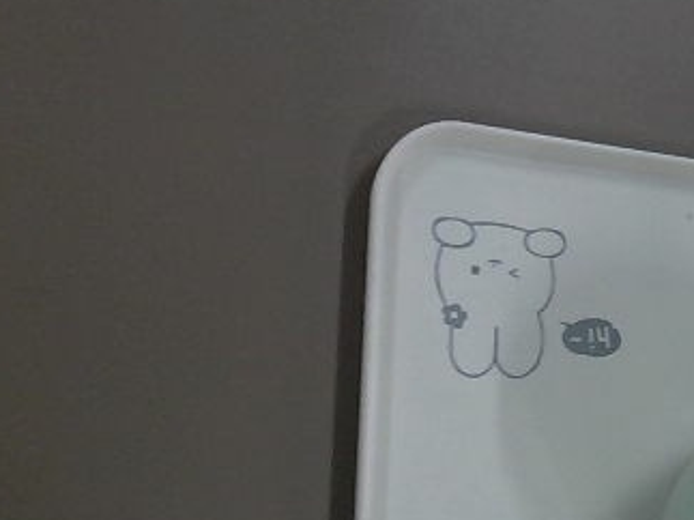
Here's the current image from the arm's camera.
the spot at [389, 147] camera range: 0.391 meters
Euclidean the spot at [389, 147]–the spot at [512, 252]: 0.066 meters
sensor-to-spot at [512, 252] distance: 0.403 meters
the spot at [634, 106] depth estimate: 0.427 meters
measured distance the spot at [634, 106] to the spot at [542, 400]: 0.134 meters
